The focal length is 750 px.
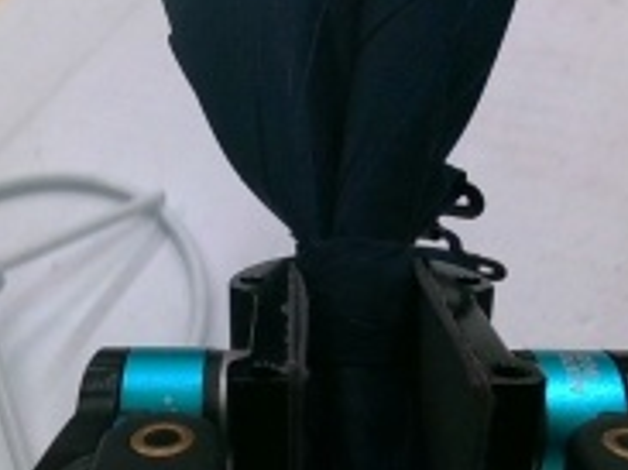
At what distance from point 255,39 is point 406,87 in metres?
0.02

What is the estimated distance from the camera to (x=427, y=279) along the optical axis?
91 millimetres

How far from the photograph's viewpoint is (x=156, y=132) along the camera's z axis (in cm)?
30.3

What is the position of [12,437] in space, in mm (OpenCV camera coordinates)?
(-92, 62, 219)

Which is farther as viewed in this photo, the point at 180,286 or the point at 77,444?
the point at 180,286

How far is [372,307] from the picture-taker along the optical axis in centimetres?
9.0

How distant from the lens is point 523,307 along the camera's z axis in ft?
0.77

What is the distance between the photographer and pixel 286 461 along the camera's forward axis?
0.07m

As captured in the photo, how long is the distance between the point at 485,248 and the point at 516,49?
0.340 ft

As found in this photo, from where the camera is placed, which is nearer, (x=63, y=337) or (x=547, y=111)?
(x=63, y=337)

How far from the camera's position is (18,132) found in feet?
1.02

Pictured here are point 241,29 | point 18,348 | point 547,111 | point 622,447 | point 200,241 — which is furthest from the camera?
point 547,111

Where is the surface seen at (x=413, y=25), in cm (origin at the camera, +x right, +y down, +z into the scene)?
(1.1, -2.3, 8.6)

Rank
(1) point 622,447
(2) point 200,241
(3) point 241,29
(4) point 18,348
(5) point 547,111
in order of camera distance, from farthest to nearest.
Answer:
(5) point 547,111 → (2) point 200,241 → (4) point 18,348 → (3) point 241,29 → (1) point 622,447

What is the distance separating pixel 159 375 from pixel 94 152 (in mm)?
234

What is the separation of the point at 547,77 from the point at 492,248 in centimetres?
8.9

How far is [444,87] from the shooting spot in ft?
0.29

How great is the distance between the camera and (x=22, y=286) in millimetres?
260

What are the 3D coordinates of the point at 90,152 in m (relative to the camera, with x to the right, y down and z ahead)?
(-0.090, -0.033, 0.299)

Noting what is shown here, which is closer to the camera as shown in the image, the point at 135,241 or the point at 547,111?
the point at 135,241

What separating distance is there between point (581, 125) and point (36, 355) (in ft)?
0.69

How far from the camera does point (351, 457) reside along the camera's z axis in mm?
89

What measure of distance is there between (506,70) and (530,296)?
0.358 ft
